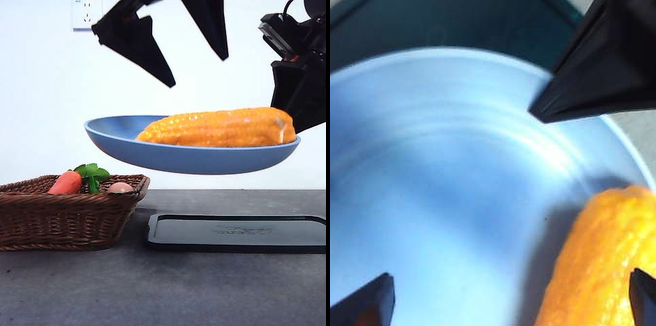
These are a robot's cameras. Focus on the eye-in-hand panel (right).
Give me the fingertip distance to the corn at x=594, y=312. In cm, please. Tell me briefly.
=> About 9.4 cm.
